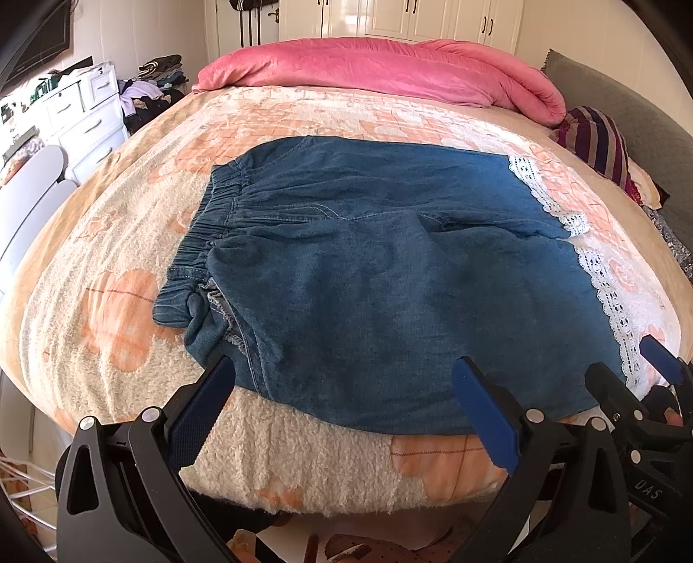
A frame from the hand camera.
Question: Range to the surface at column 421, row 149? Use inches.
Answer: Approx. 14.0 in.

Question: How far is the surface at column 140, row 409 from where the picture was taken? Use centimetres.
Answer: Approx. 12.9 cm.

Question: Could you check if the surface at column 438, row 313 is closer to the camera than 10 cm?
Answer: No.

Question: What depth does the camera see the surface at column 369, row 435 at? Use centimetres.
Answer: Approx. 14.6 cm.

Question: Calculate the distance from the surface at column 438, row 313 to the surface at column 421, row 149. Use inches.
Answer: Approx. 11.6 in.

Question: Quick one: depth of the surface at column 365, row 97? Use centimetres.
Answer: Approx. 57.5 cm.

